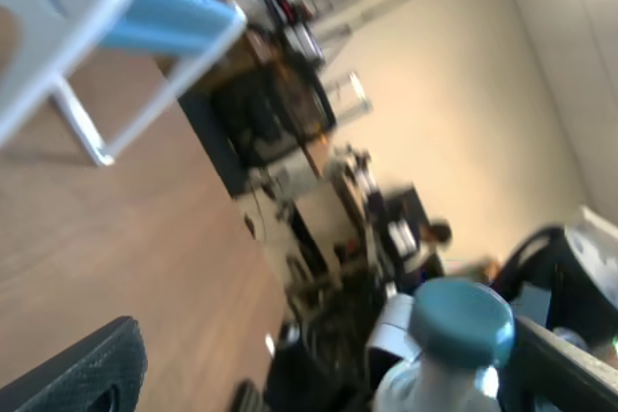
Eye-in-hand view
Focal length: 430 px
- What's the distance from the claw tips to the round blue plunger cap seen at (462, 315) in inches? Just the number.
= 1.3
